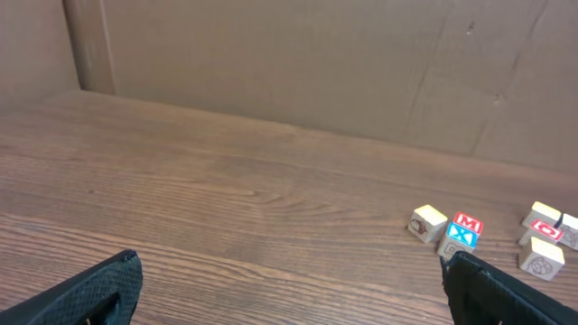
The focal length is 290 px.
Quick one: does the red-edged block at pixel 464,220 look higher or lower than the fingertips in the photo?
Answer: higher
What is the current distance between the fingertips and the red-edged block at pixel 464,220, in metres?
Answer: 0.339 metres
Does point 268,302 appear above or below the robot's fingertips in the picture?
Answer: below
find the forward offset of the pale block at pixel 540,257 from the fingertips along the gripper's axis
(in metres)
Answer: 0.174 metres
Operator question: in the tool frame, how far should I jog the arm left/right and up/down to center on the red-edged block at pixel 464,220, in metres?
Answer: right 0.214 metres, down 0.148 metres
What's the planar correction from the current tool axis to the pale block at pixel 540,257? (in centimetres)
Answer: right 27.9 centimetres, down 16.5 centimetres
